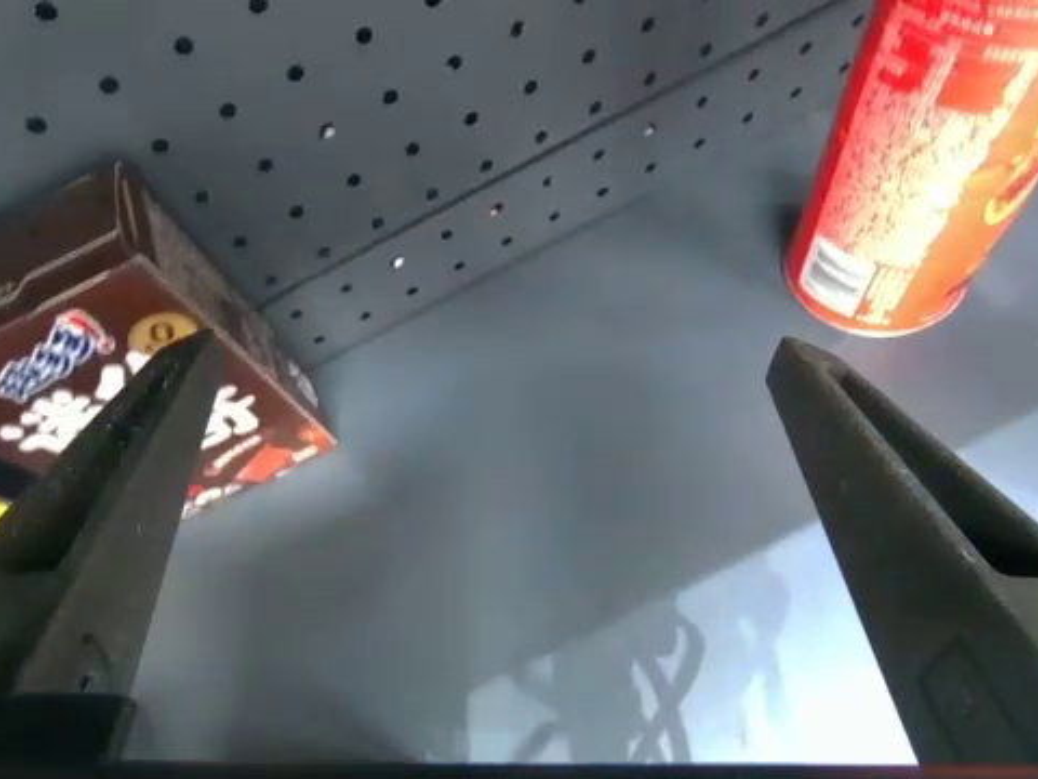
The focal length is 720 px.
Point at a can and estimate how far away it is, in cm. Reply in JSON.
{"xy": [974, 68], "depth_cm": 17.6}
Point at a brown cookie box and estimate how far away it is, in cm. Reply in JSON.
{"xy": [37, 310], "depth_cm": 19.8}
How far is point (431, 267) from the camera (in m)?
0.32
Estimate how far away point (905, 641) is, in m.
0.09
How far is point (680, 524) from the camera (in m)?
0.27
